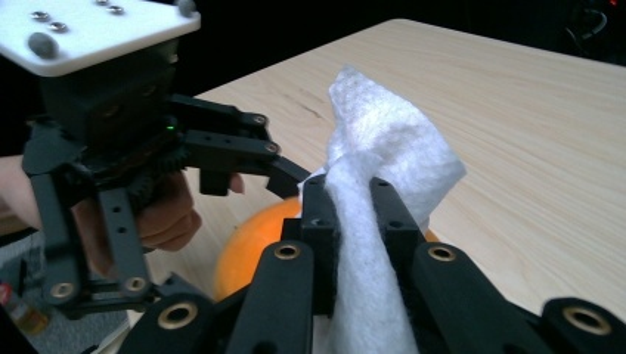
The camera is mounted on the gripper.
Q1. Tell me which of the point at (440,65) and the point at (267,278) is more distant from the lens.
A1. point at (440,65)

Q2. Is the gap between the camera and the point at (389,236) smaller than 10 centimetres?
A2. Yep

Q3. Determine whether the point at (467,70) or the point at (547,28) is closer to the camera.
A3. point at (467,70)

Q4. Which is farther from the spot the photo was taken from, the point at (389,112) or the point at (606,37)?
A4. point at (606,37)

